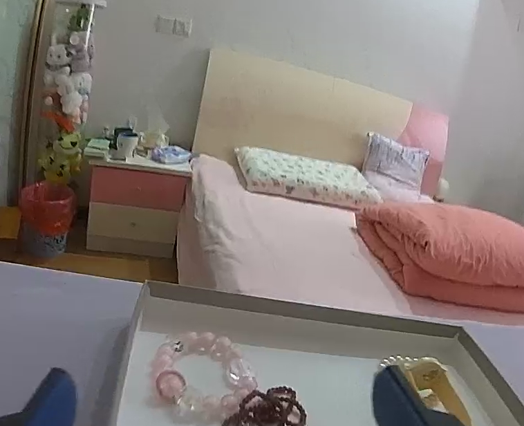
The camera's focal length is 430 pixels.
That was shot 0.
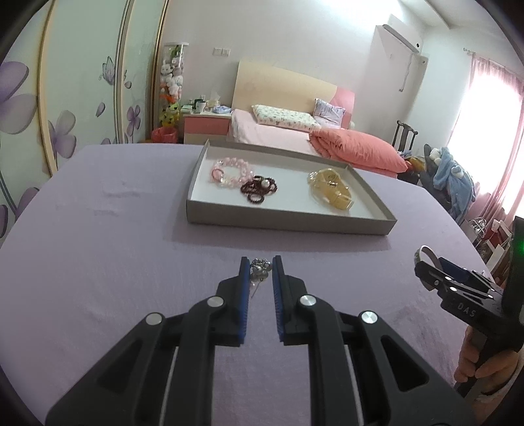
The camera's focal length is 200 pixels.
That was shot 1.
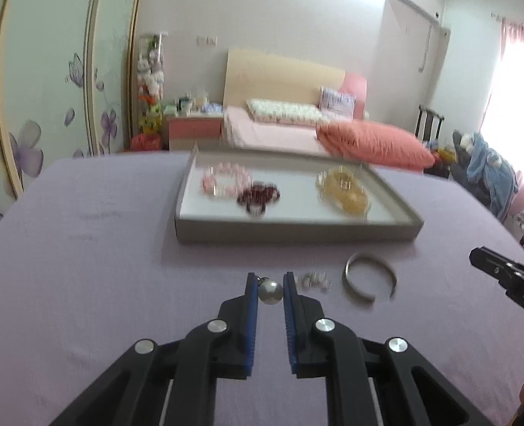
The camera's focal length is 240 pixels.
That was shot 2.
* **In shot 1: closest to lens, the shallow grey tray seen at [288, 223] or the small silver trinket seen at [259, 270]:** the small silver trinket
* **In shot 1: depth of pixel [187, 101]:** 1.85 m
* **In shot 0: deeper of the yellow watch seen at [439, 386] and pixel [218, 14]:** pixel [218, 14]
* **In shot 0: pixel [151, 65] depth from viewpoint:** 2.05 m
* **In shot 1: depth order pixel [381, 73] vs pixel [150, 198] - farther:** pixel [381, 73]
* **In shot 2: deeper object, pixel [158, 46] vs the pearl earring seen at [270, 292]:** pixel [158, 46]
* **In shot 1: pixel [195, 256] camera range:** 0.21 m
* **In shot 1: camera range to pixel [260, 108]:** 1.84 m
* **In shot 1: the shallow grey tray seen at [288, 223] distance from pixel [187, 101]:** 2.19 m
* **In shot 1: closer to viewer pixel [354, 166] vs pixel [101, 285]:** pixel [101, 285]
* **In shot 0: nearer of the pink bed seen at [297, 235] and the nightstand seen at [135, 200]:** the pink bed
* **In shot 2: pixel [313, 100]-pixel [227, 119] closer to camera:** pixel [227, 119]
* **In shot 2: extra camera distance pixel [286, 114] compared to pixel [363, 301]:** 1.59 m
